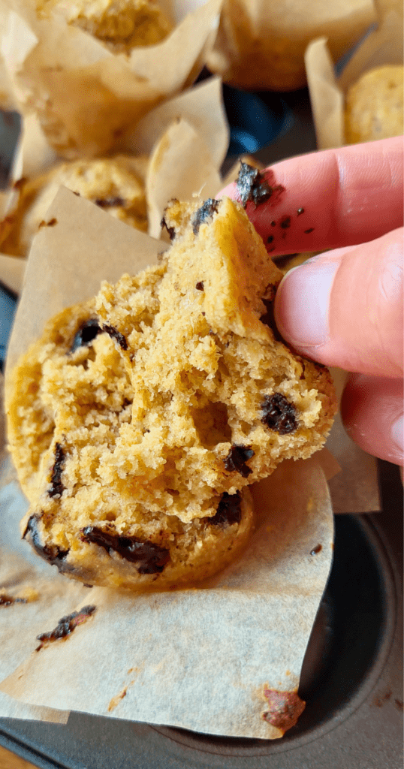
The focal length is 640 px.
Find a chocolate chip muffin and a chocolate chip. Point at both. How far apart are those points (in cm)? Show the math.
Chocolate chip muffin: pixel (163, 411), depth ≈ 11.8 cm
Chocolate chip: pixel (129, 549), depth ≈ 11.9 cm
Difference in the image plane ≈ 2.6 cm
Depth difference = 11.9 - 11.8 = 0.1 cm
Total distance = √(difference in the image plane² + depth difference²) = √(2.6² + 0.1²) = 2.6 cm
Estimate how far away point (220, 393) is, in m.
0.117
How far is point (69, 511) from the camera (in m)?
0.122
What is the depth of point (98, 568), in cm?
11.9
